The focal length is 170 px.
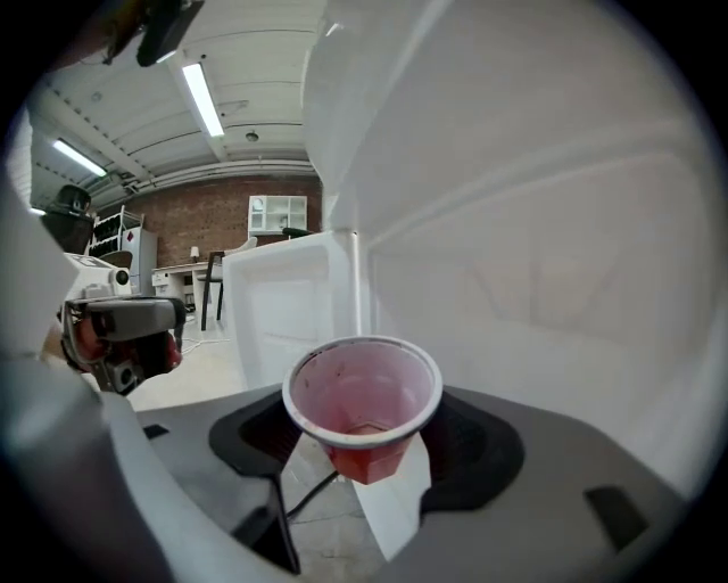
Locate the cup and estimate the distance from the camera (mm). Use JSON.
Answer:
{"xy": [362, 392], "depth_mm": 103}

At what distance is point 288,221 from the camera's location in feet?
9.029

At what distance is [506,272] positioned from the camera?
0.179m

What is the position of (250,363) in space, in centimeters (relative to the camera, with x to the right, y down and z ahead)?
(-26.2, 16.0, 33.9)

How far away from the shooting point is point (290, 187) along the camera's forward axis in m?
2.852

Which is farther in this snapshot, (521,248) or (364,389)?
(521,248)

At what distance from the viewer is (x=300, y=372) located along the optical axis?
0.090 metres

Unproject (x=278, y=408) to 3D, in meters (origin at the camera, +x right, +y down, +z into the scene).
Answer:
(-0.044, 0.057, 0.072)

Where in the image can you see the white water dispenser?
[535, 229]

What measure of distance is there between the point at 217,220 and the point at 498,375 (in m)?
4.008

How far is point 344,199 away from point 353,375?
12.8cm

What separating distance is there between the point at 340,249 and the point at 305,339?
0.582 feet

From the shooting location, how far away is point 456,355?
0.229m

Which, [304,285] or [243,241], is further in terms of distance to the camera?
[243,241]

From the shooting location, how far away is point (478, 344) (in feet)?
0.695

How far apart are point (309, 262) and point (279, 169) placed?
11.726 ft

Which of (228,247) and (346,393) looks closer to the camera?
(346,393)

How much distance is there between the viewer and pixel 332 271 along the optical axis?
0.719ft

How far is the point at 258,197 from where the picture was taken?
8.103ft
